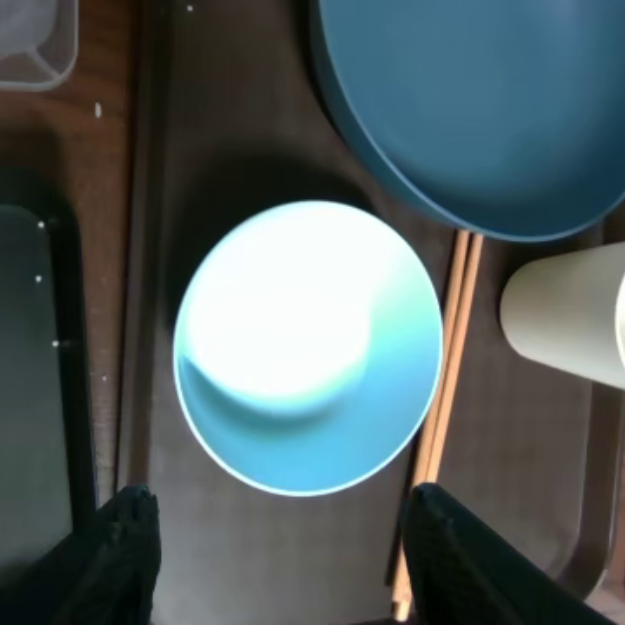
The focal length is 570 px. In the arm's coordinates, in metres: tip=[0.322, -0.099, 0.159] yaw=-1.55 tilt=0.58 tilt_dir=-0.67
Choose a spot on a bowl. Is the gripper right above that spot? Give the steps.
Bowl: at (309, 341)
Spot straight below the gripper: (130, 381)
Gap right in the picture ≈ 0.084 m
Gap up in the picture ≈ 0.016 m
Picture right, in the arm's axes = (cos(yaw), sin(yaw)) = (cos(-1.55), sin(-1.55)) = (0.021, -1.000)
Picture up, in the arm's axes = (-sin(yaw), cos(yaw)) = (1.000, 0.021)
Move = gap right × picture right + gap up × picture up = 0.084 × (0.021, -1.000) + 0.016 × (1.000, 0.021) = (0.018, -0.084) m
Goal = tip + move = (0.322, -0.099) + (0.018, -0.084) = (0.340, -0.183) m
Length of the move = √(0.018² + (-0.084)²) = 0.086 m
Lined up (within 0.02 m)? 0.086 ≥ 0.02, so no
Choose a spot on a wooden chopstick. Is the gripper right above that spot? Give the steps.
Wooden chopstick: at (467, 250)
Spot straight below the gripper: (130, 381)
Gap right in the picture ≈ 0.180 m
Gap up in the picture ≈ 0.065 m
Picture right, in the arm's axes = (cos(yaw), sin(yaw)) = (cos(-1.55), sin(-1.55)) = (0.021, -1.000)
Picture up, in the arm's axes = (-sin(yaw), cos(yaw)) = (1.000, 0.021)
Move = gap right × picture right + gap up × picture up = 0.180 × (0.021, -1.000) + 0.065 × (1.000, 0.021) = (0.069, -0.179) m
Goal = tip + move = (0.322, -0.099) + (0.069, -0.179) = (0.391, -0.278) m
Length of the move = √(0.069² + (-0.179)²) = 0.192 m
Lined up (within 0.02 m)? 0.192 ≥ 0.02, so no
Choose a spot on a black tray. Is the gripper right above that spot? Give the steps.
Black tray: at (4, 497)
Spot straight below the gripper: (130, 381)
Gap right in the picture ≈ -0.050 m
Gap up in the picture ≈ -0.047 m
Picture right, in the arm's axes = (cos(yaw), sin(yaw)) = (cos(-1.55), sin(-1.55)) = (0.021, -1.000)
Picture up, in the arm's axes = (-sin(yaw), cos(yaw)) = (1.000, 0.021)
Move = gap right × picture right + gap up × picture up = -0.050 × (0.021, -1.000) + (-0.047) × (1.000, 0.021) = (-0.048, 0.049) m
Goal = tip + move = (0.322, -0.099) + (-0.048, 0.049) = (0.274, -0.050) m
Length of the move = √((-0.048)² + 0.049²) = 0.069 m
Lined up (within 0.02 m)? 0.069 ≥ 0.02, so no
